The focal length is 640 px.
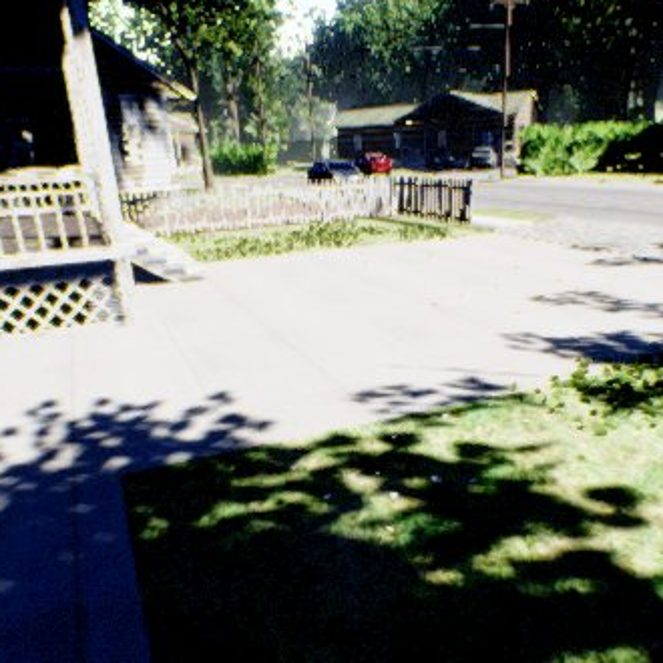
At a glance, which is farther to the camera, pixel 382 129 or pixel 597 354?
pixel 382 129

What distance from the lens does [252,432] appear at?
17.9 ft

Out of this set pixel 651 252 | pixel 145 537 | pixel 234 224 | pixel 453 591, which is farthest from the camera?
pixel 234 224

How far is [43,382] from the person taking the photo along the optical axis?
7147mm

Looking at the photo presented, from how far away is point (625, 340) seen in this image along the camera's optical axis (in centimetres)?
741

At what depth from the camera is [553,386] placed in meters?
6.03

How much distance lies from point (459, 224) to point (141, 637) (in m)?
16.9

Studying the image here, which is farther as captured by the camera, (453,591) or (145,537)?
(145,537)

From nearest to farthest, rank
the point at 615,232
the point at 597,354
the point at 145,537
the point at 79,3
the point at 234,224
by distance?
the point at 145,537
the point at 597,354
the point at 79,3
the point at 615,232
the point at 234,224

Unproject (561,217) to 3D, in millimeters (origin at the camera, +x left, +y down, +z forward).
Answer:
(-6896, -3277, 19576)

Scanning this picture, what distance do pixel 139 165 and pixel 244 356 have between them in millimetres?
21493

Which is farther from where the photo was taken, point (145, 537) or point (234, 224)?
point (234, 224)

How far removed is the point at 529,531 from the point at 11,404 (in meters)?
5.22

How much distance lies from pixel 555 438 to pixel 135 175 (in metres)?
24.8

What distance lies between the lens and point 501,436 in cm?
507

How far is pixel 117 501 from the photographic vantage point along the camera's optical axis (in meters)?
4.44

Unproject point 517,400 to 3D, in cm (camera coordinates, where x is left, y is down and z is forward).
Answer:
(-171, 66, 581)

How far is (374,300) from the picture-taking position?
10.2 metres

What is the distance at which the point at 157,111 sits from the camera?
28.0m

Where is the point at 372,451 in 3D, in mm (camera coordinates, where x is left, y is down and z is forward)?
(-328, 958, 4975)

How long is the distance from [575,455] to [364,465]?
159 cm

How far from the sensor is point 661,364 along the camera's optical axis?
6491 mm

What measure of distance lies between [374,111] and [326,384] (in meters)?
75.1
